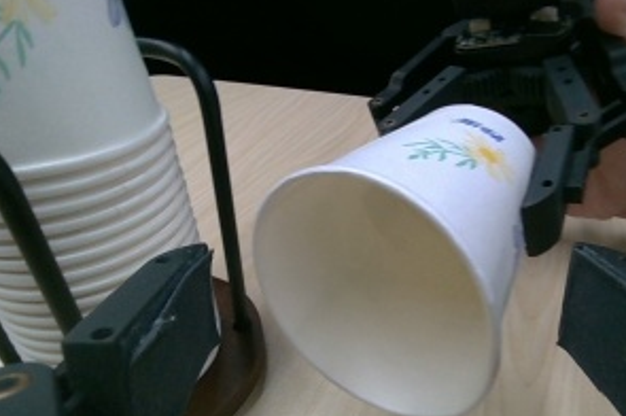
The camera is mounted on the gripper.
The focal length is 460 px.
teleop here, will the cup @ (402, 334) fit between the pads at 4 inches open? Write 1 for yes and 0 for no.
1
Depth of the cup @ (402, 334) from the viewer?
About 4.8 inches.
